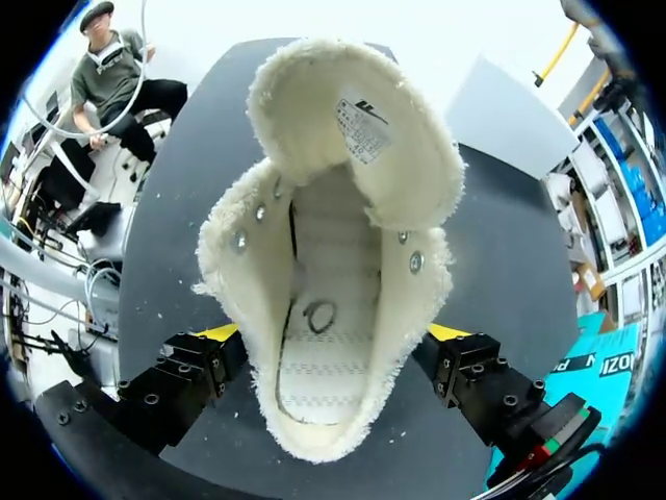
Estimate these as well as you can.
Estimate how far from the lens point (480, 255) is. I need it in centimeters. ~20.0 centimeters
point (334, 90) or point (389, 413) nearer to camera Point (334, 90)
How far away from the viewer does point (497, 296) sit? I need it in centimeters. ~18.7 centimeters
